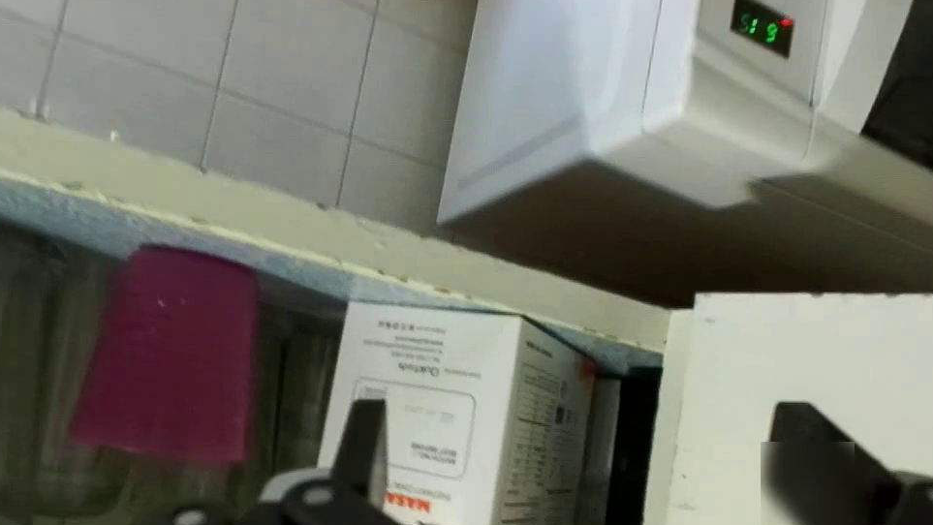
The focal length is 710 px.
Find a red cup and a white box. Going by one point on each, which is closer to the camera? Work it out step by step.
Red cup: at (171, 353), depth ≈ 29.0 cm
White box: at (426, 401), depth ≈ 33.0 cm
Compare the depths: 29.0 < 33.0
Closer to the camera: red cup
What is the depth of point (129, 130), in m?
0.53
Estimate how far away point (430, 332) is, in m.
0.34
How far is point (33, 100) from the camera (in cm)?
49.7
